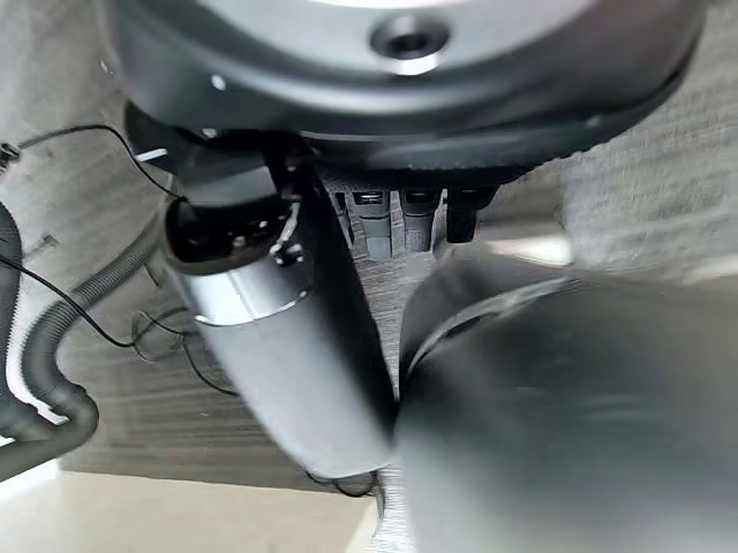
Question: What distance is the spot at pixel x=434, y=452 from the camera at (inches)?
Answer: It's about 3.2 in away.

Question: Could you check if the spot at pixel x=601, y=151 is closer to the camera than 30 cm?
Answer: no

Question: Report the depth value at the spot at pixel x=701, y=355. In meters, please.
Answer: About 0.078 m.

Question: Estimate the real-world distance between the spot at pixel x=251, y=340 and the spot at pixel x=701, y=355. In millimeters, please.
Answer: That's roughly 99 mm.

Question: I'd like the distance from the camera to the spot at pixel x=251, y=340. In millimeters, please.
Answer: About 64 mm from the camera.

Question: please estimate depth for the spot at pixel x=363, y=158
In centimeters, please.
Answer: The spot at pixel x=363, y=158 sits about 6.2 cm away.

